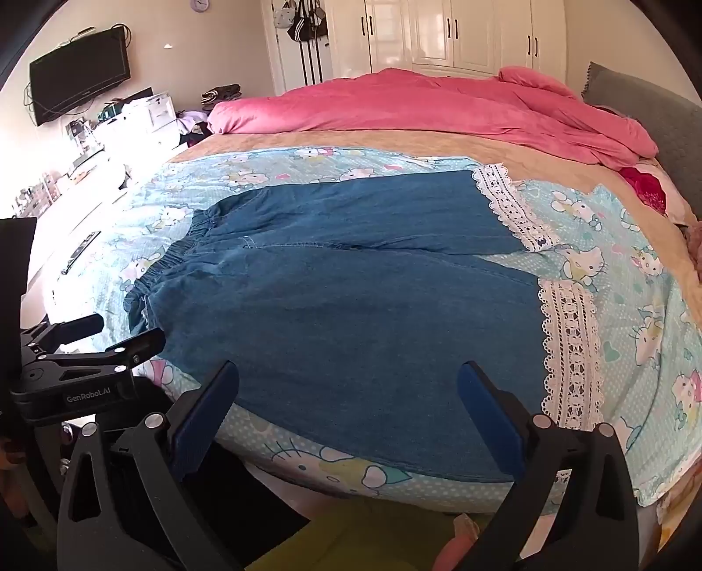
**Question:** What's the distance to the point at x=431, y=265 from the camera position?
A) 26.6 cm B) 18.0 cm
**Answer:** A) 26.6 cm

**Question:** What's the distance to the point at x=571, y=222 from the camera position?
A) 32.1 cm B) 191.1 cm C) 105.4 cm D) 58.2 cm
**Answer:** A) 32.1 cm

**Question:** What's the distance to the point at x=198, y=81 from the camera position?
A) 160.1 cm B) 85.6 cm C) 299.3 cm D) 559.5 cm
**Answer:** A) 160.1 cm

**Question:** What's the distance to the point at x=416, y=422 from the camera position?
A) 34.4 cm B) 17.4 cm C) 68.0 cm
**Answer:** B) 17.4 cm

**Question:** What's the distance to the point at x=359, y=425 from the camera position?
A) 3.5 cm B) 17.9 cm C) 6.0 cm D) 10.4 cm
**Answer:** B) 17.9 cm

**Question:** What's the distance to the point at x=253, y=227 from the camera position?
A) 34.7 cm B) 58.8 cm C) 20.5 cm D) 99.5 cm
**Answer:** A) 34.7 cm

